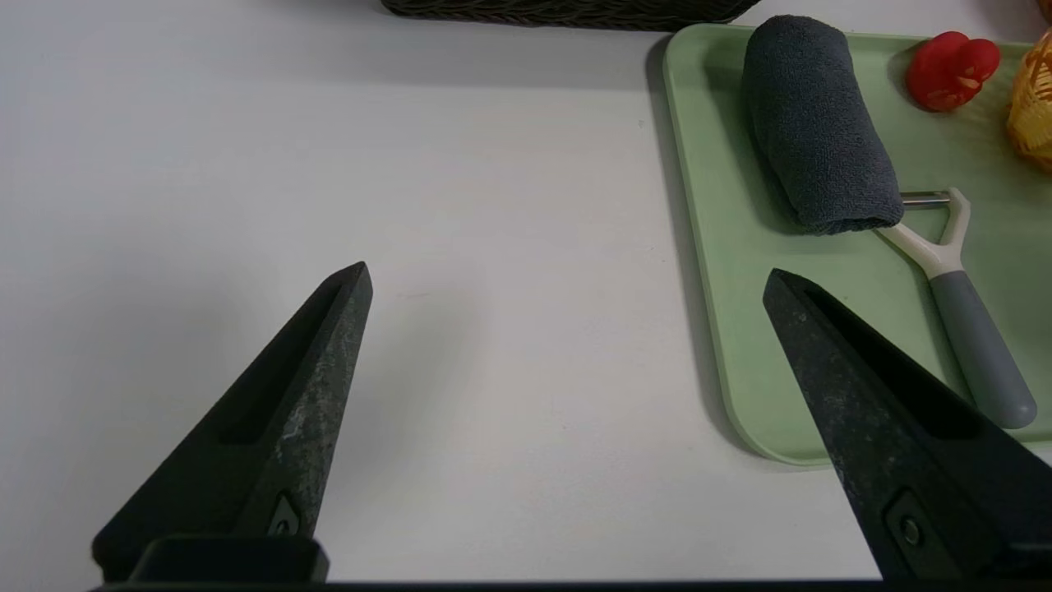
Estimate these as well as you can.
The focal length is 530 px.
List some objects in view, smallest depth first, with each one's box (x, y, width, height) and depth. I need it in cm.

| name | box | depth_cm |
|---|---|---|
| gray peeler | [877, 187, 160, 241] | 26.7 |
| rolled dark gray towel | [741, 16, 163, 218] | 28.1 |
| green tray | [665, 25, 387, 440] | 30.1 |
| red pepper | [906, 31, 94, 81] | 33.0 |

